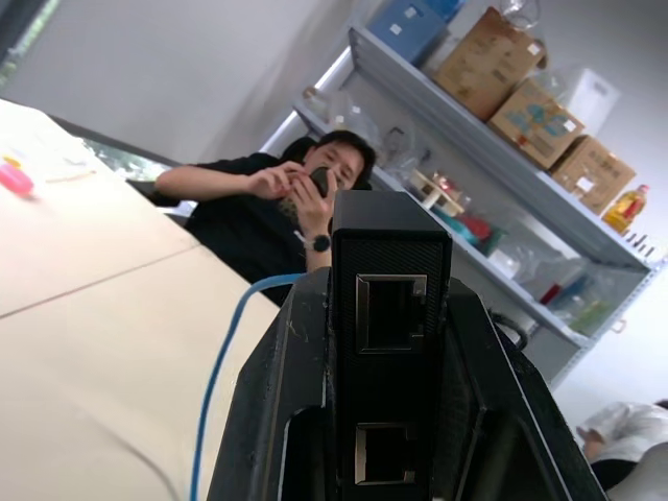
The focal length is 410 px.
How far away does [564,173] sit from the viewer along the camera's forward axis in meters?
1.563

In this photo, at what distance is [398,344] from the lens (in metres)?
0.073

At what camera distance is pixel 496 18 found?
149.1 cm

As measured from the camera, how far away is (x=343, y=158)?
113.5 centimetres

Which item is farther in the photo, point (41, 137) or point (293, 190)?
point (293, 190)

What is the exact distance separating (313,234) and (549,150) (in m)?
1.074

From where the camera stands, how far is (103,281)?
45.0 centimetres

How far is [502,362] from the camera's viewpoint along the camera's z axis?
0.208 feet

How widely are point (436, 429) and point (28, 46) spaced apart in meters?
1.030

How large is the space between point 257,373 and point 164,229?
2.298ft

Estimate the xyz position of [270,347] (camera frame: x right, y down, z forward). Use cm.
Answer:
(-1.1, 1.7, 7.3)

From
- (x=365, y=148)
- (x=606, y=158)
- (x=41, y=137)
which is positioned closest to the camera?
(x=41, y=137)

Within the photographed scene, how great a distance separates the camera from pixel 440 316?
7.3 cm

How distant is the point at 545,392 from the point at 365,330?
0.029m

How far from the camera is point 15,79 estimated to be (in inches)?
32.64

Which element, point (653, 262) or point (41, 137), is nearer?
point (41, 137)

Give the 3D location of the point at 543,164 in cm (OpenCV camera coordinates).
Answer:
(76.8, -32.5, 149.9)

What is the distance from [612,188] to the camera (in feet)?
5.103

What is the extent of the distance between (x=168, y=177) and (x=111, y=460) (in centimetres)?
81.5

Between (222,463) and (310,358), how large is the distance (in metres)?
0.019

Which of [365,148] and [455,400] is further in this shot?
[365,148]

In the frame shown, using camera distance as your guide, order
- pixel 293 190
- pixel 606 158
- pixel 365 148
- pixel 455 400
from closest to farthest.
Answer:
pixel 455 400
pixel 293 190
pixel 365 148
pixel 606 158

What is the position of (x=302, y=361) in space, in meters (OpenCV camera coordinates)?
(-0.005, 0.016, 0.062)
